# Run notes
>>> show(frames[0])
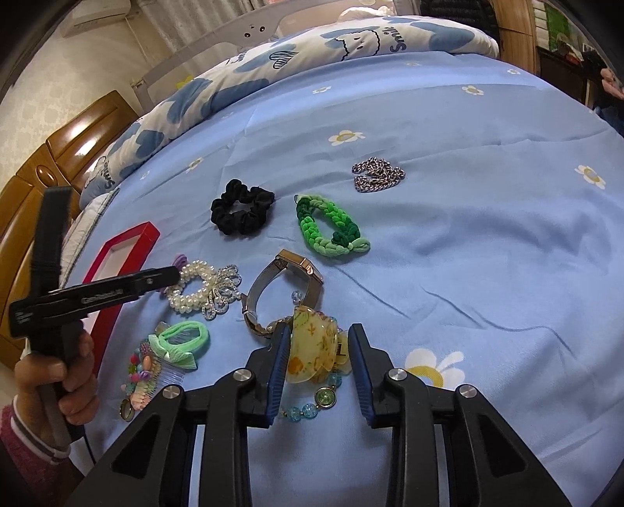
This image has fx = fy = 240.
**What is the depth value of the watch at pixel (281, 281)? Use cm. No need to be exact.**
18

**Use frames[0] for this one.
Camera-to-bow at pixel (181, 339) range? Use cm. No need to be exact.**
16

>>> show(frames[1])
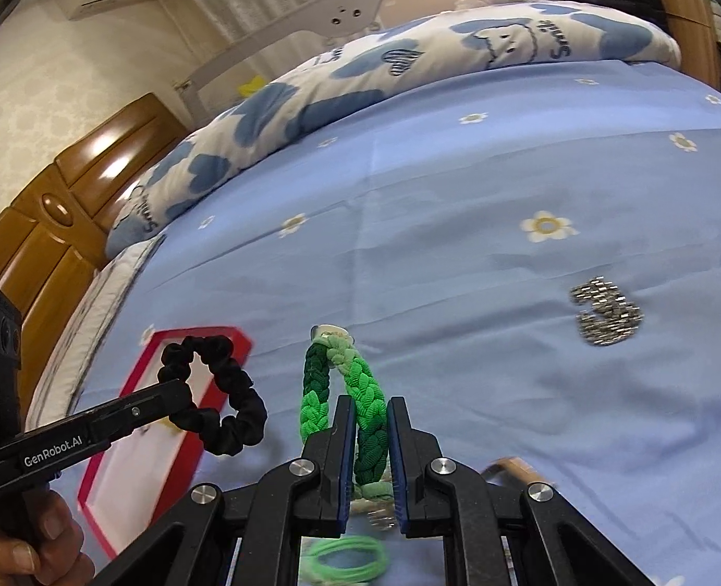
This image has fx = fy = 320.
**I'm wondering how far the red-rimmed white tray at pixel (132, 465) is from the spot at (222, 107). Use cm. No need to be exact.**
172

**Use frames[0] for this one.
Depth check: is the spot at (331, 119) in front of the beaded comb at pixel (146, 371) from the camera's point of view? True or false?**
false

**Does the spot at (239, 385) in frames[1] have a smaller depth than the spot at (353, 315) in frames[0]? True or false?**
false

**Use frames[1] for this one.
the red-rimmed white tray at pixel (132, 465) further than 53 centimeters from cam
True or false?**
false

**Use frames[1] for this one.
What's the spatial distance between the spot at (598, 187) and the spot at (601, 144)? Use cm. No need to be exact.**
11

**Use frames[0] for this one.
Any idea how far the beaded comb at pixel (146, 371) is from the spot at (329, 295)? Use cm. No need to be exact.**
17

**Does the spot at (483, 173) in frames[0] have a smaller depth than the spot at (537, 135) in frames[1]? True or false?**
true

